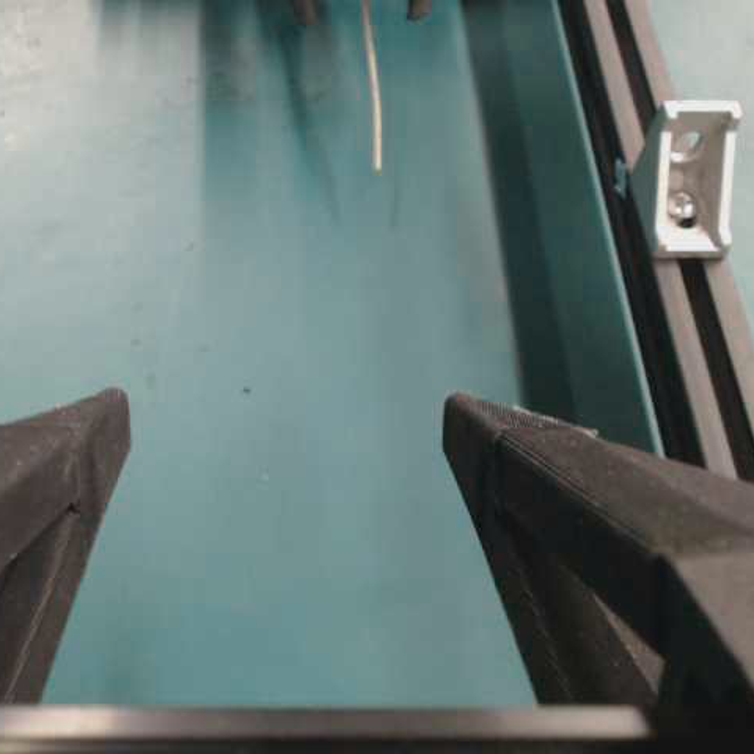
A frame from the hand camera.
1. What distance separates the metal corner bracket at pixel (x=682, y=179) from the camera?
257 mm.
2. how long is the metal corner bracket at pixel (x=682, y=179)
38 mm.
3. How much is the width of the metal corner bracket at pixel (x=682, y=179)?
24 mm.
